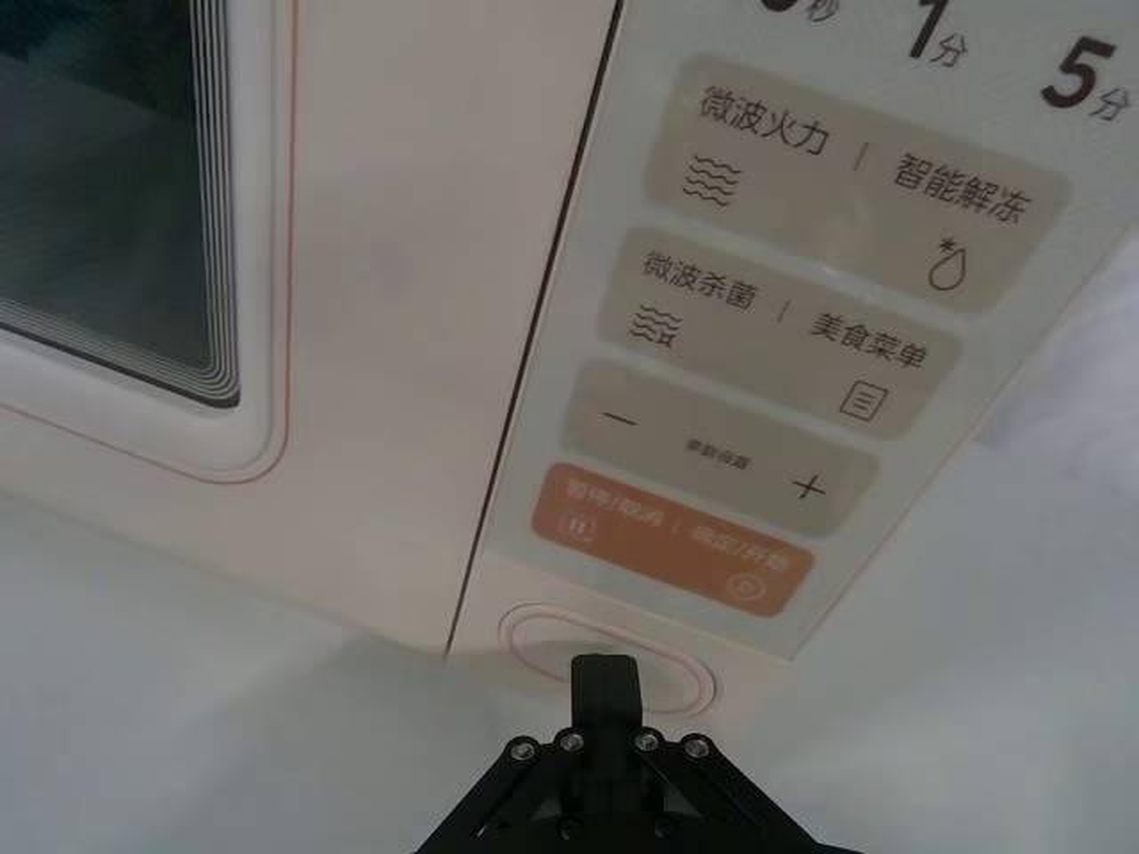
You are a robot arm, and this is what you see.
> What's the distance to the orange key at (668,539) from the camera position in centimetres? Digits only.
15.0
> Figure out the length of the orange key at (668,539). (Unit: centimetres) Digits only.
5.9
